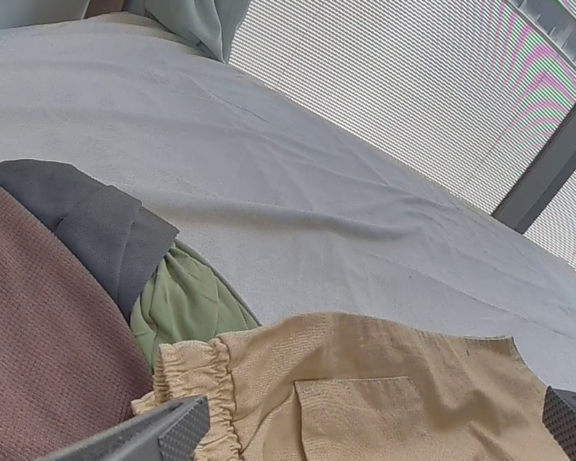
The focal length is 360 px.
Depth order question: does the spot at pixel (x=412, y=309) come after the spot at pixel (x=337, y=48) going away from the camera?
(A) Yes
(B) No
B
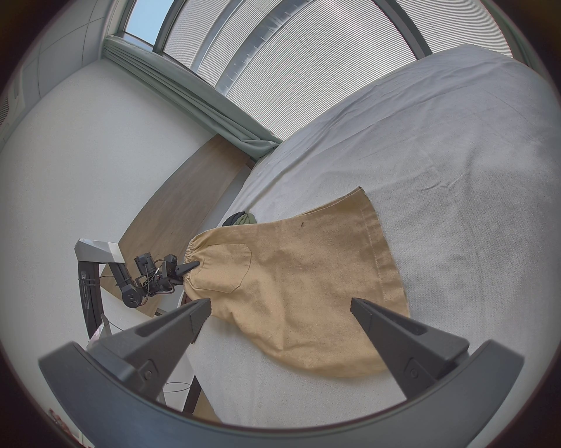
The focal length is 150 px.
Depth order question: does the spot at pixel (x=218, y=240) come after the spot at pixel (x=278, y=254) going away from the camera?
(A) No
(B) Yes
B
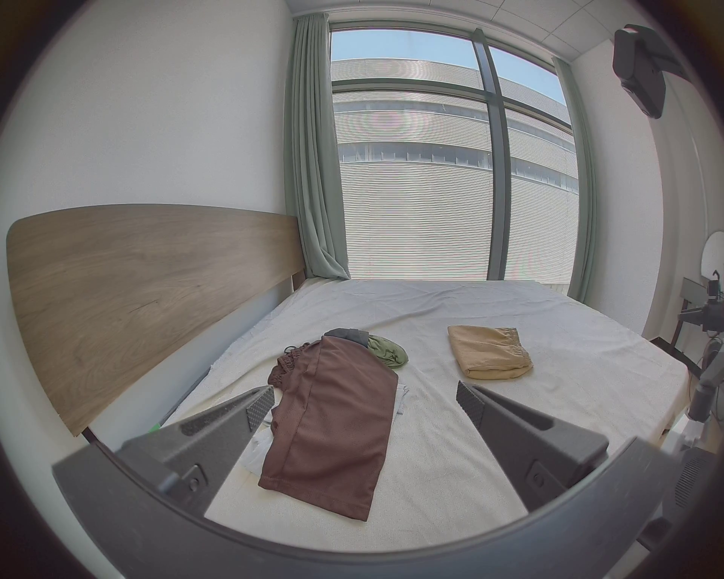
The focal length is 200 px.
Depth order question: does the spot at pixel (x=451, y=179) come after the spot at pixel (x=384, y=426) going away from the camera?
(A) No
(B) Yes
B
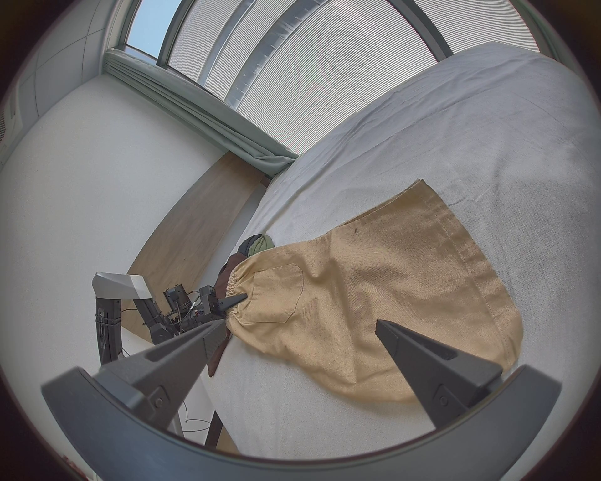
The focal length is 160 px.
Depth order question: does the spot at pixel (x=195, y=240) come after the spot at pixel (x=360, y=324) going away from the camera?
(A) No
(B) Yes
B
